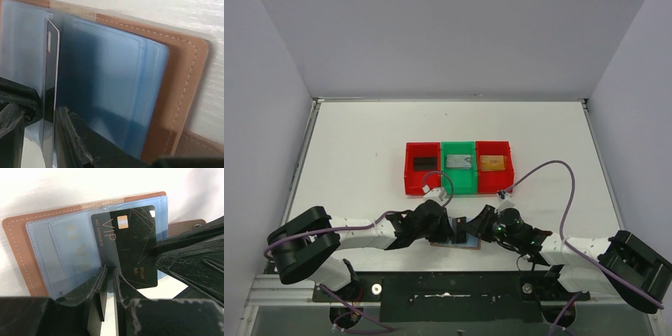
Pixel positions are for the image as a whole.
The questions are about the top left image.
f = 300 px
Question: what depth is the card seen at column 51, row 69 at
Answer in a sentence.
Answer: It's about 18.1 centimetres away.

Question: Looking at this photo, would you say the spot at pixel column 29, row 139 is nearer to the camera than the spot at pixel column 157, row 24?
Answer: No

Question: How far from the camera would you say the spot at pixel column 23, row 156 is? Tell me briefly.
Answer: Roughly 23.1 centimetres.

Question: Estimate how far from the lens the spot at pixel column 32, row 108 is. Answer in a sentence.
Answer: That's 18.0 centimetres.

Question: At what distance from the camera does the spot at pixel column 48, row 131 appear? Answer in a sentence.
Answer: It's about 19.2 centimetres away.

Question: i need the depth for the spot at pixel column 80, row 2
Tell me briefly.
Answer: Somewhere near 17.0 centimetres.

